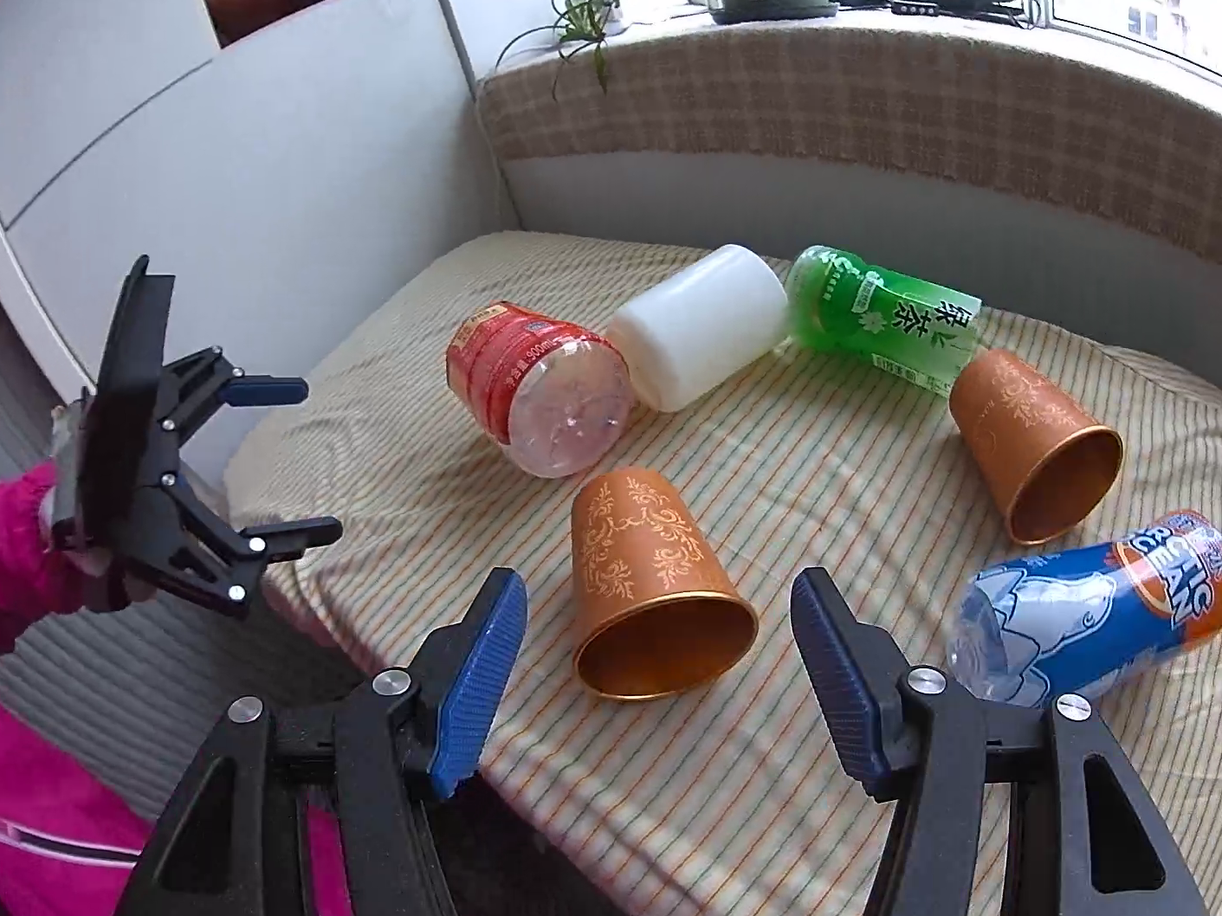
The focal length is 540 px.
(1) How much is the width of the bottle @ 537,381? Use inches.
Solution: 3.0 inches
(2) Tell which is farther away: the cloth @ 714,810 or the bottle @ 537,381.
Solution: The bottle
